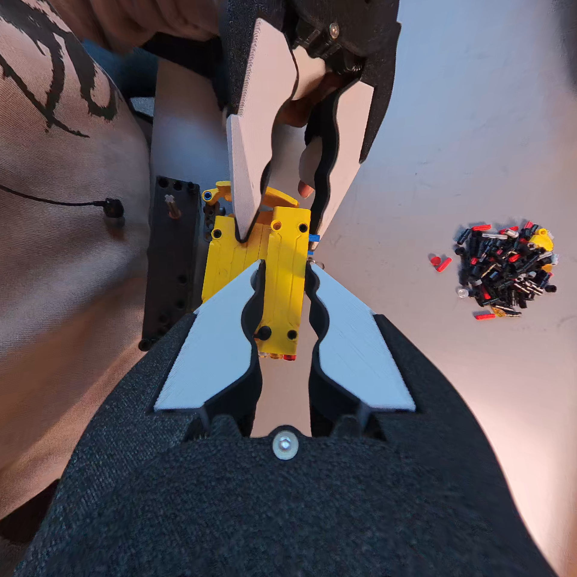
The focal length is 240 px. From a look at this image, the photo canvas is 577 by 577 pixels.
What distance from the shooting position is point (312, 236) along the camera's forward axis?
161 millimetres

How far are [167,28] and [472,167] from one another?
31.0 cm

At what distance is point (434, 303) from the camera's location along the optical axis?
0.231m

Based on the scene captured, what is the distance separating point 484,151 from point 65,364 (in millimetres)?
392

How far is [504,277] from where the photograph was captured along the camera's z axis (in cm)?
22.0

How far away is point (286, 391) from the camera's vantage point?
22.8cm

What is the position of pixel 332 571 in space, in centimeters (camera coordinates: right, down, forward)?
(0.7, 4.3, 3.7)

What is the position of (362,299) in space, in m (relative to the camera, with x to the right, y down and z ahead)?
(0.071, 0.010, 0.231)

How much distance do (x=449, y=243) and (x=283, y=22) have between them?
213mm

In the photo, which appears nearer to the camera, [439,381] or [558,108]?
[439,381]

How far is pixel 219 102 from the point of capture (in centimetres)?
23.8

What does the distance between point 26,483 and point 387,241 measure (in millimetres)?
341

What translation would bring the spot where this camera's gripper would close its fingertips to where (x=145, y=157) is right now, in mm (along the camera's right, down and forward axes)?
(-137, -112, 80)

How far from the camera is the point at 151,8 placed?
0.662ft

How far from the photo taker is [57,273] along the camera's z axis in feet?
0.494

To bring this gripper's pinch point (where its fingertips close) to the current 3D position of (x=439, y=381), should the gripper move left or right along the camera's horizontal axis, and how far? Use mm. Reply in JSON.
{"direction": "right", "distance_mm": 43}

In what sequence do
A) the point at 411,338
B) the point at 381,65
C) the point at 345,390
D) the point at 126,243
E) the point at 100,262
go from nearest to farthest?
the point at 345,390
the point at 381,65
the point at 100,262
the point at 126,243
the point at 411,338

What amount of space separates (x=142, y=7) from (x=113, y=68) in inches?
6.20

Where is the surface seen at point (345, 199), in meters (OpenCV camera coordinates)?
(0.056, -0.087, 0.235)

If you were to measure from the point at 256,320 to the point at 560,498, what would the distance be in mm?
340

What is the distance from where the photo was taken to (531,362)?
0.228m

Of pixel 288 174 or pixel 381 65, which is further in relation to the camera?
pixel 288 174

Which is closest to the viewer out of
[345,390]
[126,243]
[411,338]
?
[345,390]

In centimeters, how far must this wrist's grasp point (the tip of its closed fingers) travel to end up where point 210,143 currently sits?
17.2

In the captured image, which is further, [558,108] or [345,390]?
[558,108]

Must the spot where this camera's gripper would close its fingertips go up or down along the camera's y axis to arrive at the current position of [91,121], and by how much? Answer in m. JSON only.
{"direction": "up", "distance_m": 0.109}

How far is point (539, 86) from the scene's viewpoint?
239 mm
